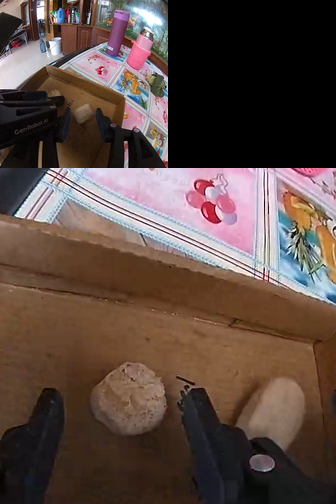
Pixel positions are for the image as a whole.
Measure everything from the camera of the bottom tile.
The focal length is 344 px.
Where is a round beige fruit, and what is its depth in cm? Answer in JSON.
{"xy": [129, 398], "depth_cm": 12.3}
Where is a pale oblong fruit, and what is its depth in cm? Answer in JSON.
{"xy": [275, 412], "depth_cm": 13.5}
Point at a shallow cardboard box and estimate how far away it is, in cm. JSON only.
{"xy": [154, 289], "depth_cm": 15.8}
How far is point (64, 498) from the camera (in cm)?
11.7
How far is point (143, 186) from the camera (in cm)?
22.2
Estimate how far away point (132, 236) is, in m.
0.196
